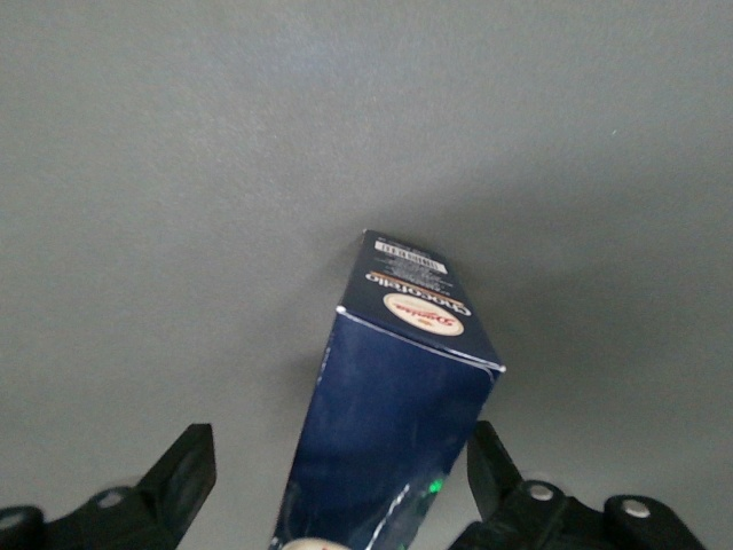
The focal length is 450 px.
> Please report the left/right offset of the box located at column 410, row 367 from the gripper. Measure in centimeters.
Roughly 2.2 centimeters right for the box.
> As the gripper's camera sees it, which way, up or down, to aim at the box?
Up from the camera's view.
